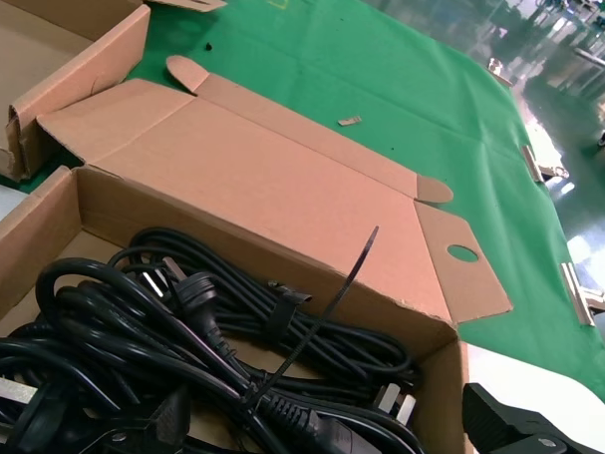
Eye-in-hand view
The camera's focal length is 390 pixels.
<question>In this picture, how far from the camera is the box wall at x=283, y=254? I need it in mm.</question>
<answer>232 mm.</answer>
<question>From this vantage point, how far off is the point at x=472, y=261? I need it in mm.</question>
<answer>307 mm.</answer>
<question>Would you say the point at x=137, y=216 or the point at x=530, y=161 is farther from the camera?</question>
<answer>The point at x=530, y=161.</answer>
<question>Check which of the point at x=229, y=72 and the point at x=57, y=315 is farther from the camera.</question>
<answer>The point at x=229, y=72.</answer>
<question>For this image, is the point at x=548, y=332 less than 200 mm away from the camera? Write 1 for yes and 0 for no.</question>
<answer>0</answer>
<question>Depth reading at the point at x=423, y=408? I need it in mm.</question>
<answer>234 mm.</answer>
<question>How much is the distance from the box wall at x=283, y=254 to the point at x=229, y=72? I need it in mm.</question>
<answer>255 mm.</answer>
